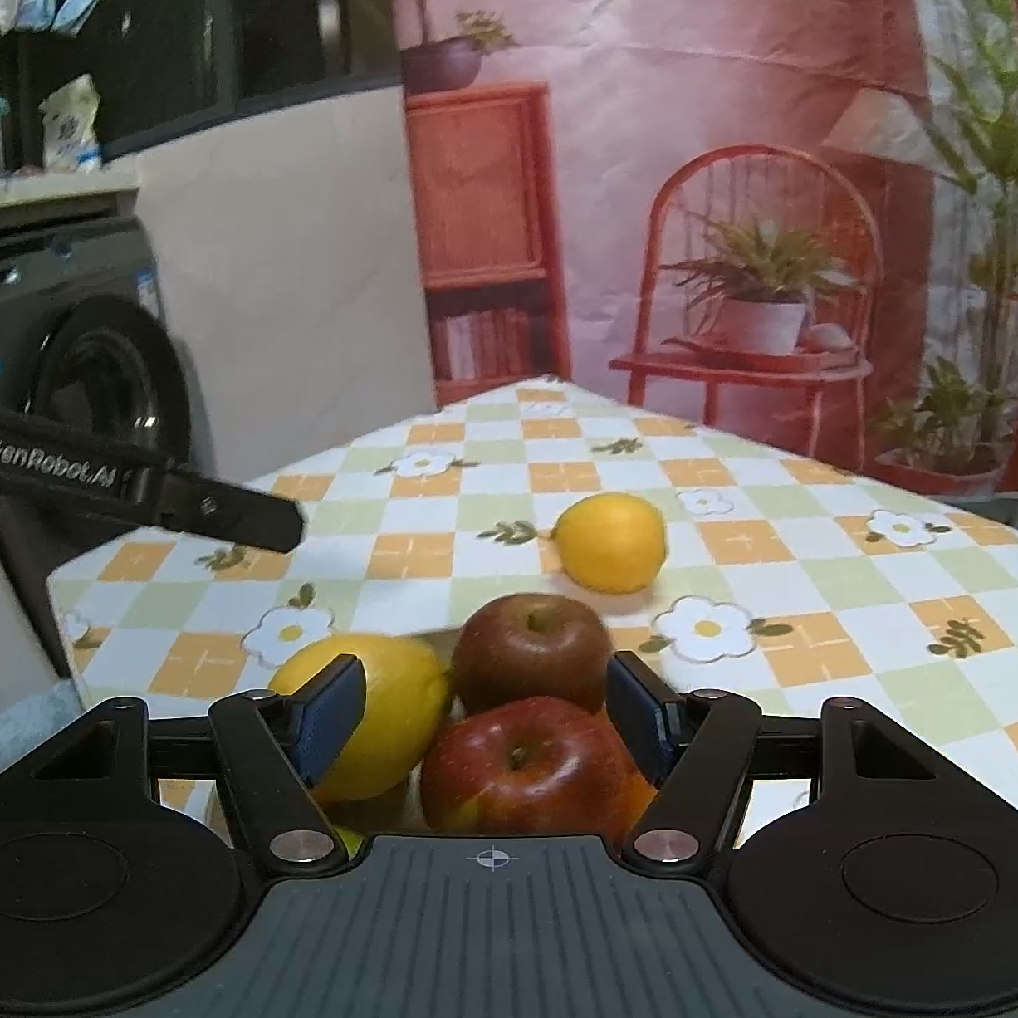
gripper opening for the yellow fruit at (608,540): 62 millimetres
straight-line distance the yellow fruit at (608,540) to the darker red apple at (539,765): 175 millimetres
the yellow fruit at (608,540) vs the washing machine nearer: the yellow fruit
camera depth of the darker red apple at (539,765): 172 millimetres
